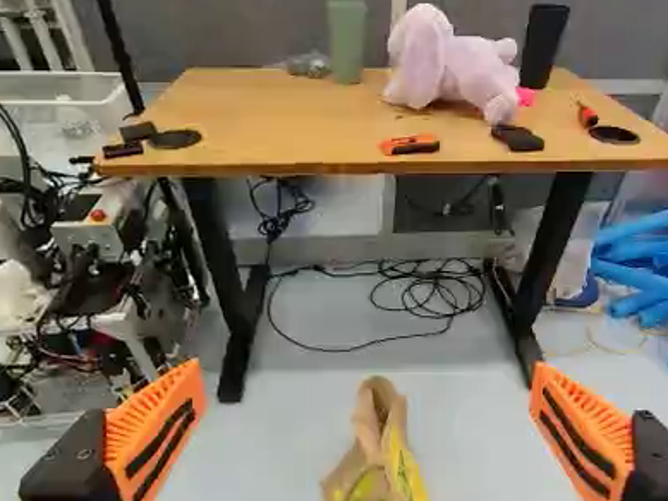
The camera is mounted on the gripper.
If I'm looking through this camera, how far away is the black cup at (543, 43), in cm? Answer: 94.6 cm or so.
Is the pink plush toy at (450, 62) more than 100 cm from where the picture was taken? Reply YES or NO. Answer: NO.
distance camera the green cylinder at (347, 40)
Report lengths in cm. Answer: The depth is 95.5 cm.
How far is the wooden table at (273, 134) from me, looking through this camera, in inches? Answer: Its depth is about 30.1 in.
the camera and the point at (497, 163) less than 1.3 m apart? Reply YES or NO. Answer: YES.
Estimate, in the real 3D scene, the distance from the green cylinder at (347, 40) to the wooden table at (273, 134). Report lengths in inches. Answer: The distance is about 13.8 in.
